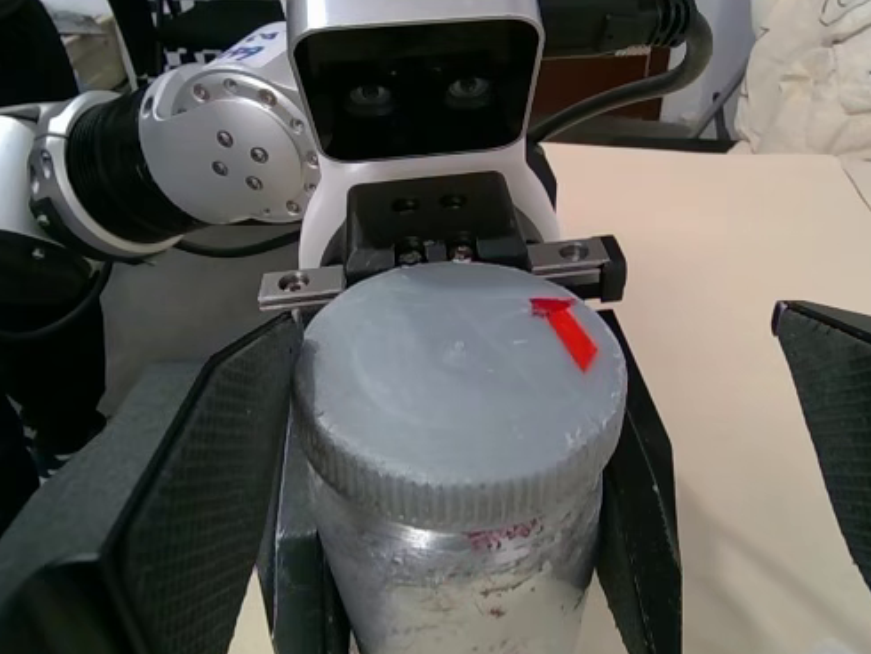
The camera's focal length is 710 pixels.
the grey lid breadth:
0.043 meters
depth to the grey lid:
0.088 meters
